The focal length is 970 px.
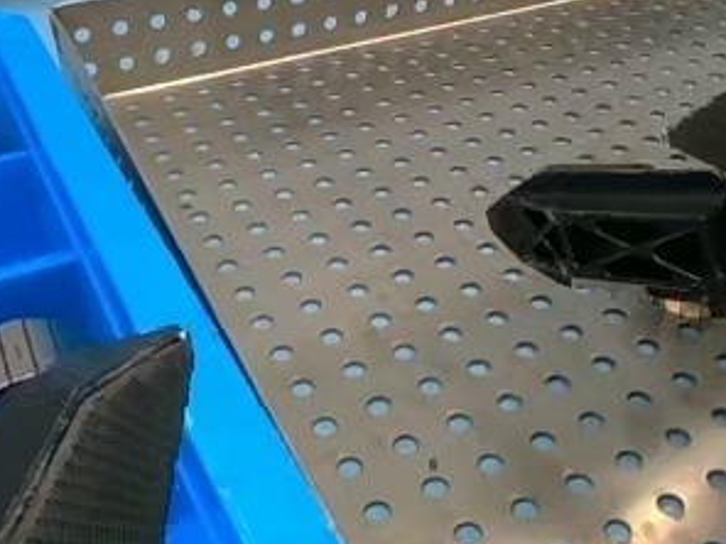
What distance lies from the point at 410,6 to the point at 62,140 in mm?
217

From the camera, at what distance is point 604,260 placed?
22.8 centimetres

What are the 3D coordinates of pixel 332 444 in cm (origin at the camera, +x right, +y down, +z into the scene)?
(-0.7, 4.1, 23.7)

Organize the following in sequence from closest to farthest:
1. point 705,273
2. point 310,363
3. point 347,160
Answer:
point 705,273, point 310,363, point 347,160

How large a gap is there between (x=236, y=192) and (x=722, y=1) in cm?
27.3

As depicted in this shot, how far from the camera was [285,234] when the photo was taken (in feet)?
1.008

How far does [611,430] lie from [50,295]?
141mm

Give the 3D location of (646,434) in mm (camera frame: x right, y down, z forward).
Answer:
(70, 40, 239)

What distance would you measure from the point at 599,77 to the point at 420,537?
24.0 cm

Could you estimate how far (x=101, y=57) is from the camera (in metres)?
0.380

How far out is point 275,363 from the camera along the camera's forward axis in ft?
0.848

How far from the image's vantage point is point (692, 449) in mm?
234

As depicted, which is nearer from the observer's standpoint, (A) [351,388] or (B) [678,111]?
(A) [351,388]

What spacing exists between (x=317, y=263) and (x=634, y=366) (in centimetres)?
9.8

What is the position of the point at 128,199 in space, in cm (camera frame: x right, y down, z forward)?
(-5.3, -1.6, 22.3)

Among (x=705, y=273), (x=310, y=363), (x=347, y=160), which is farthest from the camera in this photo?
(x=347, y=160)

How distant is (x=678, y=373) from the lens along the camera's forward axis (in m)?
0.255

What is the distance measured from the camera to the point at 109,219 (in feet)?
0.713

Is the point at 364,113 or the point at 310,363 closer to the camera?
the point at 310,363

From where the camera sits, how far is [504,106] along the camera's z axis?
1.225 ft

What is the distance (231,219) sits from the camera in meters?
0.313

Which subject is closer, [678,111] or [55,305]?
[55,305]

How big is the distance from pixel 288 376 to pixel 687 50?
0.849 feet
